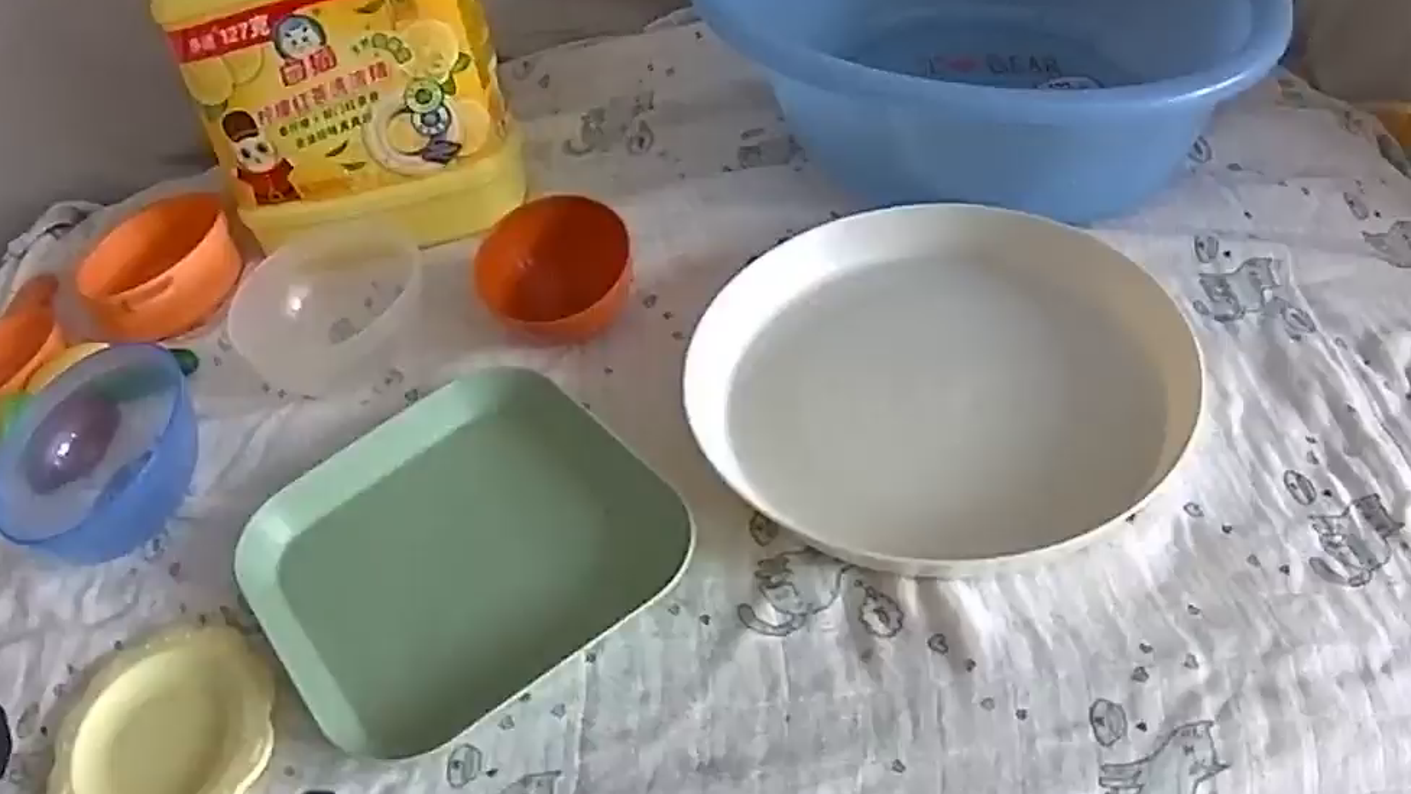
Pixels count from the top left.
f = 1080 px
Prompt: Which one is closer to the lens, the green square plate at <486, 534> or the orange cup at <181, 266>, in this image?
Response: the green square plate

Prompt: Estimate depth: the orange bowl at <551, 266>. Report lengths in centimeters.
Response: 44.7 centimeters

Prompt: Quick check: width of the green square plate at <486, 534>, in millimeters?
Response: 144 millimeters

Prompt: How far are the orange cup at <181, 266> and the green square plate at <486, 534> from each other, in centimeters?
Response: 24.6 centimeters

